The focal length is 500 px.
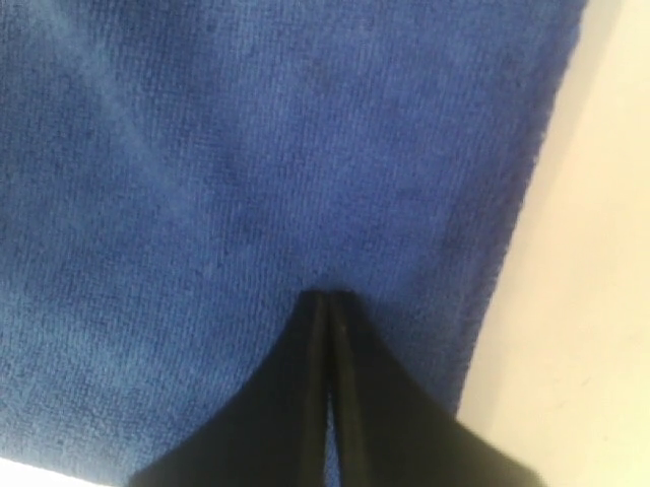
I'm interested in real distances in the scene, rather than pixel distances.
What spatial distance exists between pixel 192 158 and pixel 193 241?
20 millimetres

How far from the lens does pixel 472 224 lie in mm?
114

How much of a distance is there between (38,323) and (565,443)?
0.434ft

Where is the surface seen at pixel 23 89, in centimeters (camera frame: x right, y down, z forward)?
(-6.6, -2.9, 11.2)

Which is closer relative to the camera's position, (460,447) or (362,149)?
(460,447)

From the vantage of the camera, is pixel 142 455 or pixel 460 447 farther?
pixel 142 455

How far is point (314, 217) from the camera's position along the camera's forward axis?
11.4 centimetres

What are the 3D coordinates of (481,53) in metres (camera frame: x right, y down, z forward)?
(0.033, -0.035, 0.105)

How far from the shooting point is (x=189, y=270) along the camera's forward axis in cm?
12.0

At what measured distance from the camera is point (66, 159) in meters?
0.12

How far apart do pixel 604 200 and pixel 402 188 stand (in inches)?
1.84

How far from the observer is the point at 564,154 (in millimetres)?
115

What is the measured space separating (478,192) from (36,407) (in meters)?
0.12

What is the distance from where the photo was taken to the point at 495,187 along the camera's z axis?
0.369ft

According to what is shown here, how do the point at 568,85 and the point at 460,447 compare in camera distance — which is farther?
the point at 568,85

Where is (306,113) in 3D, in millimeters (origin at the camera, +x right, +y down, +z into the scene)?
(-4, -24, 109)

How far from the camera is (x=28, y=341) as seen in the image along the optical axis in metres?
0.12

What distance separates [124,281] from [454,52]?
3.60 inches

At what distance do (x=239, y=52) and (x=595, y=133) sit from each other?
0.08 m

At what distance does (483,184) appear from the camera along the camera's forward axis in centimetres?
11.2

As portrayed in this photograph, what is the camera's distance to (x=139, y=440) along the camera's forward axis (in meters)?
0.13
